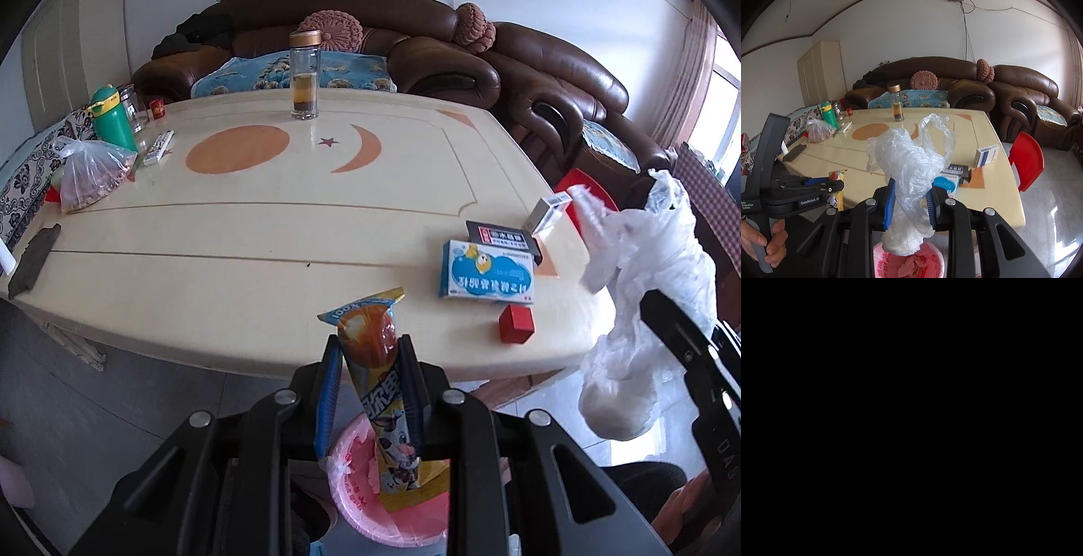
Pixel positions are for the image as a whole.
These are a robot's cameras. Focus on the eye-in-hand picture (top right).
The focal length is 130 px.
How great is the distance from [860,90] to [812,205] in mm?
1788

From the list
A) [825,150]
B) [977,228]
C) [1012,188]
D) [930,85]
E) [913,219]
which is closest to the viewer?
[977,228]

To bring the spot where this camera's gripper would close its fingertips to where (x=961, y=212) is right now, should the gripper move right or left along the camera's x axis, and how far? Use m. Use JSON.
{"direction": "right", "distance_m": 0.029}

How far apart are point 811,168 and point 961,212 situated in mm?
605

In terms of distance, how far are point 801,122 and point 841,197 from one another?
189.9 cm

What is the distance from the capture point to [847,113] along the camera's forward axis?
1.05 m

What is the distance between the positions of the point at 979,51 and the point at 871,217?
2.29 metres

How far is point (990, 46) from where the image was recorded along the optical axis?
1.32 metres

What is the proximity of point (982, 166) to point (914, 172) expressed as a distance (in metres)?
0.36

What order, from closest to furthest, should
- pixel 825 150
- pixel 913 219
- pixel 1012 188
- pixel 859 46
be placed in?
pixel 913 219, pixel 1012 188, pixel 825 150, pixel 859 46

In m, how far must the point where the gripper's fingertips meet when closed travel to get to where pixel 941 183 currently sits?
0.20

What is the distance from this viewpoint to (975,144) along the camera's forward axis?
48.3cm

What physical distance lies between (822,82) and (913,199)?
9.841 ft

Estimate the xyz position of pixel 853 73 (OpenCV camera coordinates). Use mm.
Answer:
(-1242, -1542, 2344)

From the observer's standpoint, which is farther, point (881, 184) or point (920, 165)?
point (881, 184)

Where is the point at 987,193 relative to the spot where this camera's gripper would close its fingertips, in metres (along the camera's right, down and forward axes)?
(0.204, 0.095, 0.159)

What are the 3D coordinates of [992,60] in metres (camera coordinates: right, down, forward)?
(1.273, -1.314, 1.433)

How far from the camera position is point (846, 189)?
0.35 meters

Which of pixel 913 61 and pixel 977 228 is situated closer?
pixel 977 228

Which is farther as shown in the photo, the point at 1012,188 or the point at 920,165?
the point at 1012,188

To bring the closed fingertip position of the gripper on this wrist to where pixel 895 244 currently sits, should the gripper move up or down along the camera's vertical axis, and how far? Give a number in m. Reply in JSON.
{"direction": "down", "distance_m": 0.056}

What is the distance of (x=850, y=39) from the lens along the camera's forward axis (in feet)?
6.24

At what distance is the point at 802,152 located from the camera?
576 mm

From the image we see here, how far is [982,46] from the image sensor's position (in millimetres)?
1370

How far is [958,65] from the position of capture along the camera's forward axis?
1.51 m

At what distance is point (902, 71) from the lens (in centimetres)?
178.9

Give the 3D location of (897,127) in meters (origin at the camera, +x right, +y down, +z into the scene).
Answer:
(-0.069, -0.090, 0.688)
